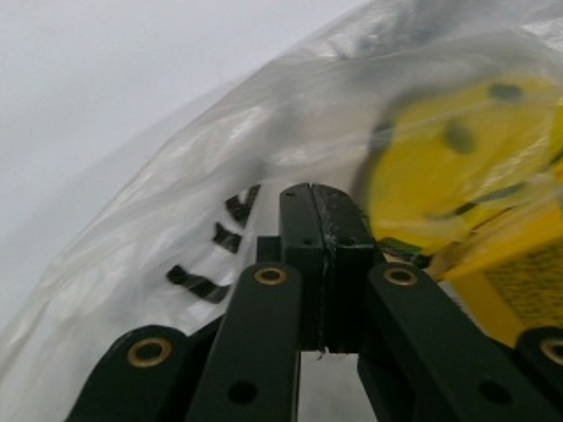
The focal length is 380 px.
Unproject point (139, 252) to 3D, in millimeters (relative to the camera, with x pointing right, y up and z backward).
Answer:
(-36, -10, -95)

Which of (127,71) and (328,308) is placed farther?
(127,71)

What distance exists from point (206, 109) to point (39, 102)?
0.184 ft

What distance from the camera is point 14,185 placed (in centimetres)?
11.3

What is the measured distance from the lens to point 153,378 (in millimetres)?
53

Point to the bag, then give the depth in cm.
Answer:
[166,231], 9.8 cm

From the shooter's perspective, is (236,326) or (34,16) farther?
(34,16)

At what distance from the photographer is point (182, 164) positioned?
11.0cm

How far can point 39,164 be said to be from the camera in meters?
0.12

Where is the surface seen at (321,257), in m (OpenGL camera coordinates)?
(0.008, -0.010, -0.079)

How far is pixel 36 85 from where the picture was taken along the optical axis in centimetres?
12.9

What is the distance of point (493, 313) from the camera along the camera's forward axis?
0.08 meters

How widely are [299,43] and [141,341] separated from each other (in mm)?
138

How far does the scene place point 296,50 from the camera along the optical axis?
0.16m

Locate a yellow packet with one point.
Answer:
(447,167)

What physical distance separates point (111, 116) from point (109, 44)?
0.111ft

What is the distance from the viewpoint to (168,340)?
2.38 inches

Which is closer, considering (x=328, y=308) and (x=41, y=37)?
(x=328, y=308)

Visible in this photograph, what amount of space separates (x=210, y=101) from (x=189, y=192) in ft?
0.16
